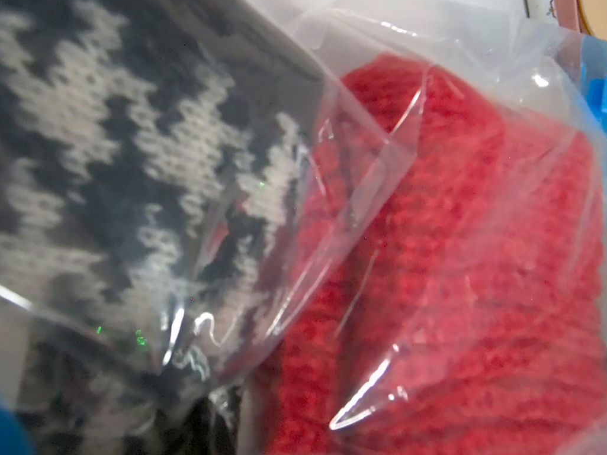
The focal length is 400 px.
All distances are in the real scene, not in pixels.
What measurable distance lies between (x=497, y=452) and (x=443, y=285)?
1.37 inches

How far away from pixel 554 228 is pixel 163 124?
0.095 metres

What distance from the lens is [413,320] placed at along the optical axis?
0.297 feet

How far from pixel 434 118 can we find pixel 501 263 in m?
0.033

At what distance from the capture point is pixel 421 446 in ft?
0.304

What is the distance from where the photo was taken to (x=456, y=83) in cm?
10.3

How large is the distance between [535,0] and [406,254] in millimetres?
256

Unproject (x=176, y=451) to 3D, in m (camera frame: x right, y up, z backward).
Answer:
(-0.026, -0.042, -0.078)

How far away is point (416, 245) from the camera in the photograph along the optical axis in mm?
91

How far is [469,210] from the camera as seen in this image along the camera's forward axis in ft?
0.317

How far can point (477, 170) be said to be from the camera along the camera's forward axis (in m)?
0.099

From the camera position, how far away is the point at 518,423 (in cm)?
10.1

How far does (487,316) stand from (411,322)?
0.060 feet

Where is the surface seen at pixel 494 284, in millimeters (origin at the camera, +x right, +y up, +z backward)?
(38, -11, -99)

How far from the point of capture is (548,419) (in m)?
0.105

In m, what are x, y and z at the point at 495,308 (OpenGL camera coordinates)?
(0.038, -0.016, -0.099)

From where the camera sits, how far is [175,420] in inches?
3.06
